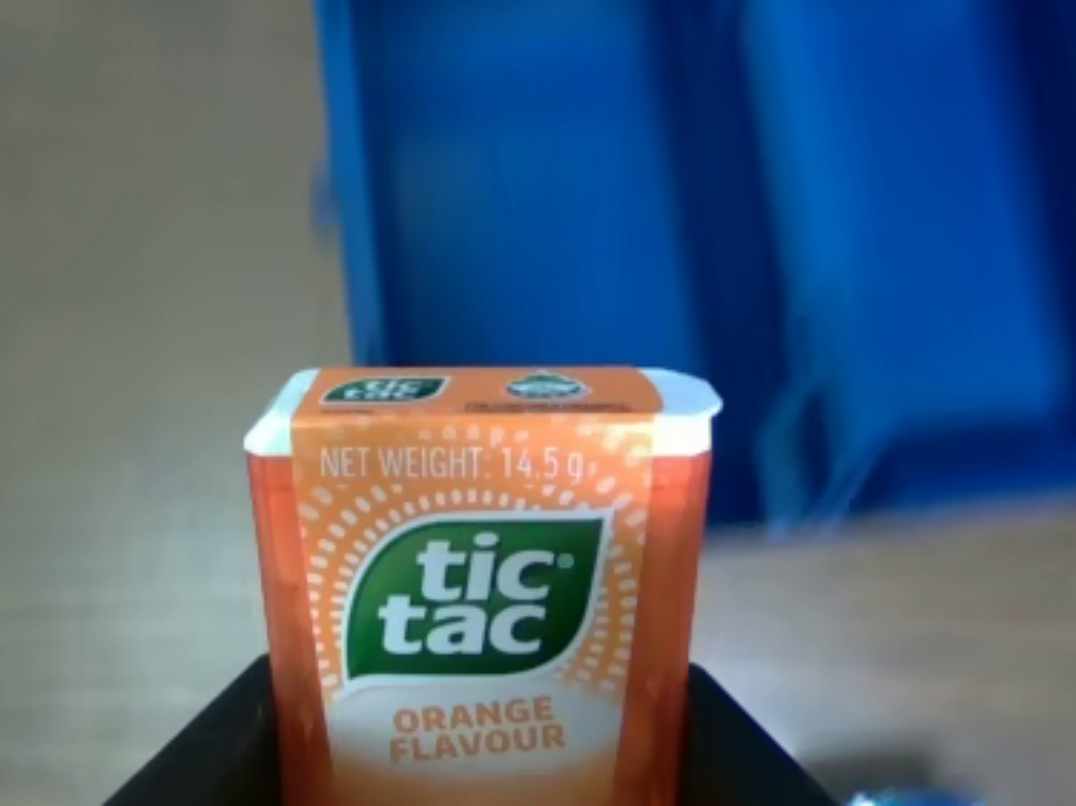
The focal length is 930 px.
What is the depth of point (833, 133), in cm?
26.8
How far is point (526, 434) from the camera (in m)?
0.069
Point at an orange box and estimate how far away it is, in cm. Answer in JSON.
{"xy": [477, 497], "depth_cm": 7.0}
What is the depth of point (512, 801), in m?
0.077
